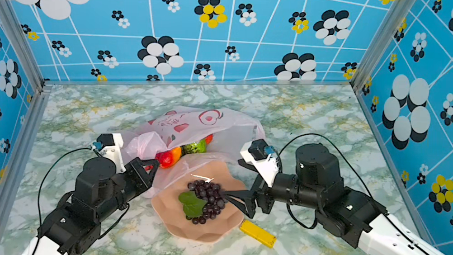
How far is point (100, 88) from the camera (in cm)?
121.9
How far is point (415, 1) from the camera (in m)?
0.96
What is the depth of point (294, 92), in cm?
119.8
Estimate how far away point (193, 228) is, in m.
0.87
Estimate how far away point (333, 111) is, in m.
1.14
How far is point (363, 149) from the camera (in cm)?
104.5
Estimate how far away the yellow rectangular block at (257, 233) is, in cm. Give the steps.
True span ≈ 10.0 cm
Edges: (239, 224), (275, 242)
Apparent span = √((275 - 239)² + (242 - 224)²) = 40 px
Focal length ≈ 330 px
Distance from the camera = focal length × true span / apparent span = 330 × 10.0 / 40 = 82.5 cm
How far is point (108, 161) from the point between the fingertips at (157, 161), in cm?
18.5
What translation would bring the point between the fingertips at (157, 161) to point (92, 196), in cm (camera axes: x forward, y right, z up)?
-20.7, -9.6, -2.7
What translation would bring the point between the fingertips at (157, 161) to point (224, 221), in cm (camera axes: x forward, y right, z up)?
11.2, 17.1, -17.3
